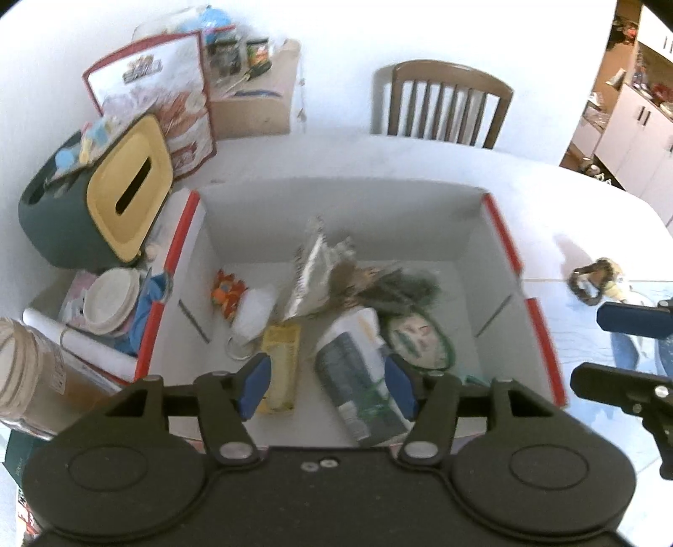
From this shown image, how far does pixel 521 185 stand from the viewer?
0.455 m

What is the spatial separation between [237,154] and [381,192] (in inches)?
12.27

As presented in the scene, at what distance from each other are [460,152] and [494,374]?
414 millimetres

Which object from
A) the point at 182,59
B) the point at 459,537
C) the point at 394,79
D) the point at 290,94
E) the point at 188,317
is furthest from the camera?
the point at 394,79

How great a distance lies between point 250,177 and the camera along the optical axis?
436mm

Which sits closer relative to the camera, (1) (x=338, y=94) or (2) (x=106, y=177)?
(2) (x=106, y=177)

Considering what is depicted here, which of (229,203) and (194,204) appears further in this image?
(229,203)

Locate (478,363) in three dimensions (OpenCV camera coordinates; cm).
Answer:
(14.5, 7.5, 28.0)

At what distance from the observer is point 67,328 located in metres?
0.265

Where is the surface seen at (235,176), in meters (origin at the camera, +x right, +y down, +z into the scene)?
(-0.143, -0.167, 0.438)

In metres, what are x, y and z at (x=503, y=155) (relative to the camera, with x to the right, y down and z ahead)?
(0.333, -0.254, 0.503)

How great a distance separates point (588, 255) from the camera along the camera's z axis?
0.374 meters

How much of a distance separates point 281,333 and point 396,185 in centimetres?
16.4

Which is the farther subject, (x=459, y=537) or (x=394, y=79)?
(x=394, y=79)

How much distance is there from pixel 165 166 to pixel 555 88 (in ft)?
4.722

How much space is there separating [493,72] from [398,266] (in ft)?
3.598

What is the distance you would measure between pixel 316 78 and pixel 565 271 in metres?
0.999

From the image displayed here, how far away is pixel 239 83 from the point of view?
60.5cm

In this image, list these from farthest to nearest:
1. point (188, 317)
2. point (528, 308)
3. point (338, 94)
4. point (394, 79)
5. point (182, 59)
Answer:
point (338, 94) > point (394, 79) > point (182, 59) > point (188, 317) > point (528, 308)

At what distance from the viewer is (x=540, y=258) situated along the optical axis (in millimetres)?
364

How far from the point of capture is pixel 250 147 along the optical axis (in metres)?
0.484

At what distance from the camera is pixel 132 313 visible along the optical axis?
0.280 m

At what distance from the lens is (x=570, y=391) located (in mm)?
258
